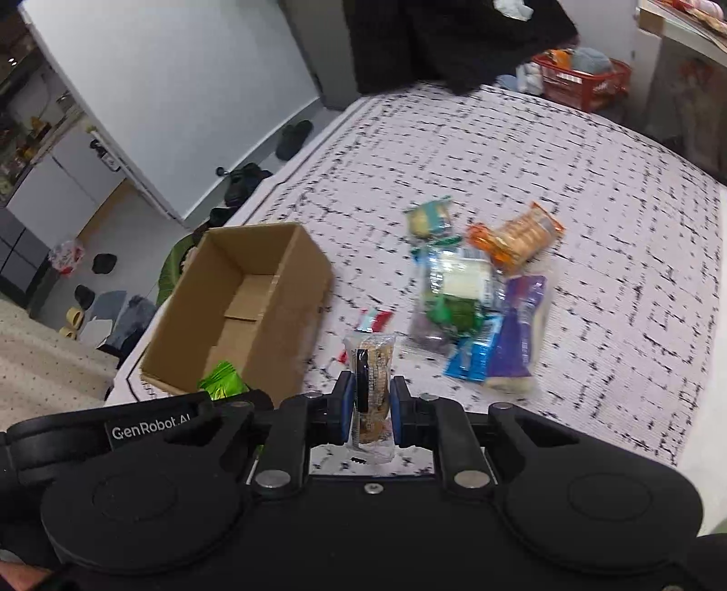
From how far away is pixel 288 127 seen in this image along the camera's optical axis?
4.667 ft

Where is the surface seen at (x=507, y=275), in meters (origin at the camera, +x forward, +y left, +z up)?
(0.317, -0.133, 0.024)

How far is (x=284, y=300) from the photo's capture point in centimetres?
31.3

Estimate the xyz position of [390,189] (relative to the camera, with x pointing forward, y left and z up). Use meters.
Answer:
(0.452, -0.025, 0.151)

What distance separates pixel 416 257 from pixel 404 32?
0.425 meters

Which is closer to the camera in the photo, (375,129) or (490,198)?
(490,198)

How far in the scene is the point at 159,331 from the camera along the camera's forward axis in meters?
0.332

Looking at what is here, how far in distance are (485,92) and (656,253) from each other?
15.52 inches

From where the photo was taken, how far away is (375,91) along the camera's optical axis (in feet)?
1.929

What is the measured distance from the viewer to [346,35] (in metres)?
1.080

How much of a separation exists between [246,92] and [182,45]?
0.394m

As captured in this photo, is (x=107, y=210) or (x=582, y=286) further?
(x=107, y=210)

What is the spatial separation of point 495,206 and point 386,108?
31.3 cm

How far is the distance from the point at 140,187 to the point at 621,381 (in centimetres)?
183.4

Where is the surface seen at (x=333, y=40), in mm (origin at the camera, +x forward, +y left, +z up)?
(1137, 168, 1107)

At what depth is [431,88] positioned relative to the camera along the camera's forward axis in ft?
1.796

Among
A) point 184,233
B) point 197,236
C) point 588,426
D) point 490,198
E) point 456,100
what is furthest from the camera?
point 184,233

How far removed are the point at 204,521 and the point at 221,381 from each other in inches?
5.93

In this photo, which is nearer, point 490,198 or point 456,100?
point 490,198

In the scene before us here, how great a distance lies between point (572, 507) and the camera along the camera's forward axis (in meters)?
0.042

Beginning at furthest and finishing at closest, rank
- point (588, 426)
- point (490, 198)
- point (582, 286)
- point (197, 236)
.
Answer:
point (197, 236) → point (490, 198) → point (582, 286) → point (588, 426)

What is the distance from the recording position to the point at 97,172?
166.6cm

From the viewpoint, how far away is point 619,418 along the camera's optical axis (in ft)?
0.772
